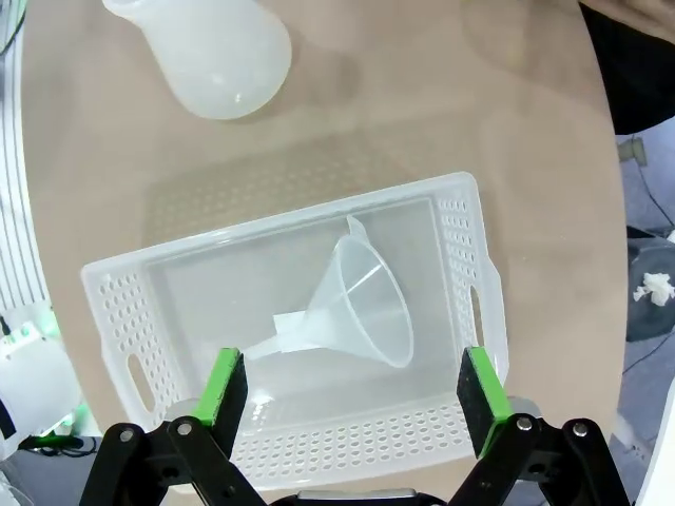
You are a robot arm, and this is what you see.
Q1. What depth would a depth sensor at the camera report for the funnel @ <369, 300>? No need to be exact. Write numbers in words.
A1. thirty-two centimetres

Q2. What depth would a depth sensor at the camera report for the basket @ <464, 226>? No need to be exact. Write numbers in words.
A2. twenty-five centimetres

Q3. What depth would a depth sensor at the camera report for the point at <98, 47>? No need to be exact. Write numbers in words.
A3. twenty-eight centimetres

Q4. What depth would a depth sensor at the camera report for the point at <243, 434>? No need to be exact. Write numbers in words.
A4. thirty-five centimetres

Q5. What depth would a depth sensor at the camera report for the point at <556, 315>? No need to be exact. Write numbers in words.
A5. thirty-two centimetres

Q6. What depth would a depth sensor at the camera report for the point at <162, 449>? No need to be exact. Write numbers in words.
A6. nine centimetres

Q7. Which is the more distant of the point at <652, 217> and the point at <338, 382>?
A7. the point at <652, 217>

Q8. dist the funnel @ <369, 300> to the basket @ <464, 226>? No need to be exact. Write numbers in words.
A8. eleven centimetres

